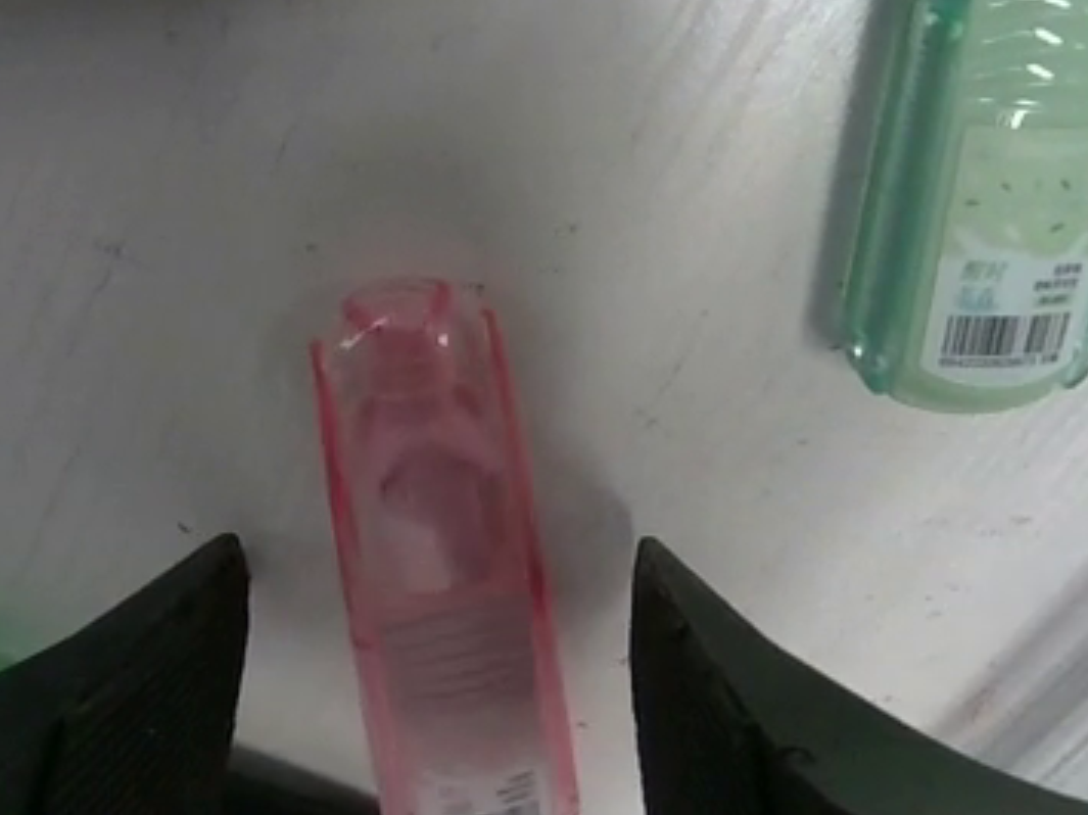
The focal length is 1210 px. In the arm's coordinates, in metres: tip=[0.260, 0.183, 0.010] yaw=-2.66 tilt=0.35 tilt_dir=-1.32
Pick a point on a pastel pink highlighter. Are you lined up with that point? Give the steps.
Pastel pink highlighter: at (442, 623)
Spot straight below the gripper: (434, 559)
Error right in the image ~ 0.000 m
Error up in the image ~ 0.001 m
Image right, in the arm's axes = (cos(yaw), sin(yaw)) = (cos(-2.66), sin(-2.66)) = (-0.886, -0.463)
Image up, in the arm's axes = (-sin(yaw), cos(yaw)) = (0.463, -0.886)
Move = error right * image right + error up * image up = 0.000 * (-0.886, -0.463) + 0.001 * (0.463, -0.886) = (0.000, -0.001) m
New position = tip + move = (0.260, 0.183) + (0.000, -0.001) = (0.260, 0.182) m
Length of the move = sqrt(0.000**2 + (-0.001)**2) = 0.001 m
Lined up (within 0.02 m)? 0.001 < 0.02, so yes
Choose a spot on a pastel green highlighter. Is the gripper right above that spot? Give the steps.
Pastel green highlighter: at (1046, 10)
Spot straight below the gripper: (434, 559)
Error right in the image ~ 0.056 m
Error up in the image ~ 0.069 m
Image right, in the arm's axes = (cos(yaw), sin(yaw)) = (cos(-2.66), sin(-2.66)) = (-0.886, -0.463)
Image up, in the arm's axes = (-sin(yaw), cos(yaw)) = (0.463, -0.886)
Move = error right * image right + error up * image up = 0.056 * (-0.886, -0.463) + 0.069 * (0.463, -0.886) = (-0.018, -0.087) m
New position = tip + move = (0.260, 0.183) + (-0.018, -0.087) = (0.242, 0.096) m
Length of the move = sqrt((-0.018)**2 + (-0.087)**2) = 0.089 m
Lined up (within 0.02 m)? 0.089 >= 0.02, so no
